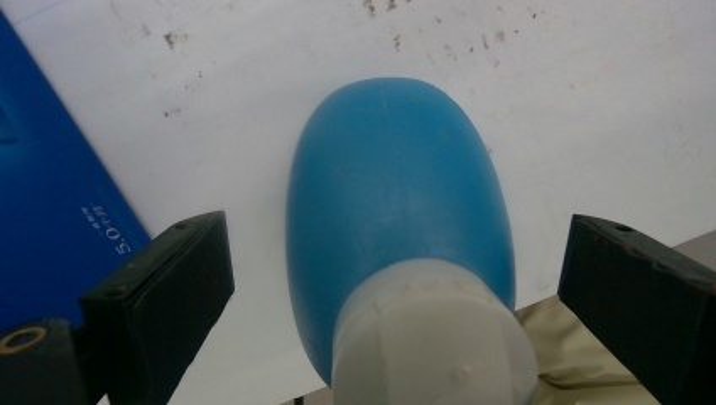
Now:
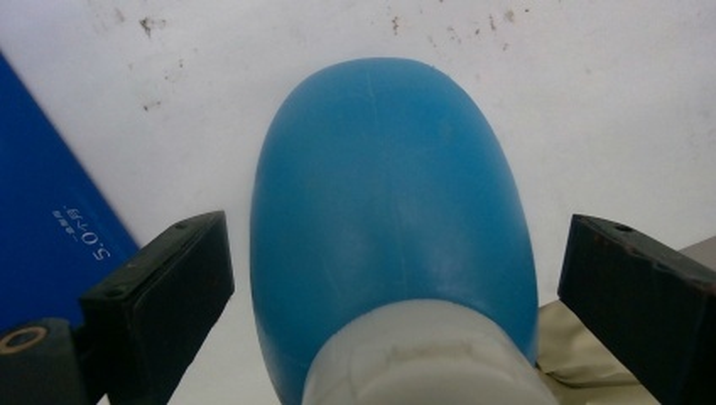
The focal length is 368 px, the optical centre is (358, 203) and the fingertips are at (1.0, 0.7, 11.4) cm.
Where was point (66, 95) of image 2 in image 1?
[94, 102]
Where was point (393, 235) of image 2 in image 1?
[403, 213]
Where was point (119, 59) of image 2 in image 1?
[143, 70]
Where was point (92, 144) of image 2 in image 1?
[116, 147]
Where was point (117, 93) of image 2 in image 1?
[140, 101]
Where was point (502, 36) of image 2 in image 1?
[494, 54]
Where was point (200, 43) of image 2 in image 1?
[218, 56]
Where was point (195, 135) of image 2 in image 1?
[211, 140]
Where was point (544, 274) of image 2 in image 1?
[533, 274]
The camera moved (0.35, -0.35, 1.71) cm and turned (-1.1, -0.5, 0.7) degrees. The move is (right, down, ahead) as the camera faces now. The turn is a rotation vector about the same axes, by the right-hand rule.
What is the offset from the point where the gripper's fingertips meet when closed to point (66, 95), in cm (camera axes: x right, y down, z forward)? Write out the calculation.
Same point in image 1: (94, 102)
Lens distortion: small
With the camera's turn undone = (94, 102) rotated by (1.1, 0.5, -0.7) degrees = (96, 98)
Disparity in x = 96 - 66 = 30 px
Pixels from centre = 96 - 358 = -262 px
Depth = (focal length * move right - pixels from centre * move ahead) / disparity = (368 * 0.35 - (-262) * 1.71) / 30 = (128.8 - (-448.02)) / 30 = 576.82 / 30 = 19.2 cm
Right of the camera ~ -15.4 cm
Down from the camera ~ -5.7 cm
Offset = (right, down, depth) - fingertips = (-15.4, -5.7, 19.2) - (1.0, 0.7, 11.4) = (-16.4, -6.4, 7.8) cm
If I closed now, would that point be between the fingertips? no
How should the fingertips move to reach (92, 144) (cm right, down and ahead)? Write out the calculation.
Same point in image 1: (116, 147)
Lens distortion: small
With the camera's turn undone = (116, 147) rotated by (1.1, 0.5, -0.7) degrees = (119, 143)
Disparity in x = 119 - 92 = 27 px
Pixels from centre = 119 - 358 = -239 px
Depth = (focal length * move right - pixels from centre * move ahead) / disparity = (368 * 0.35 - (-239) * 1.71) / 27 = (128.8 - (-408.69)) / 27 = 537.49 / 27 = 19.9 cm
Right of the camera ~ -14.6 cm
Down from the camera ~ -3.2 cm
Offset = (right, down, depth) - fingertips = (-14.6, -3.2, 19.9) - (1.0, 0.7, 11.4) = (-15.6, -3.9, 8.5) cm
If I closed now, would that point be between the fingertips? no
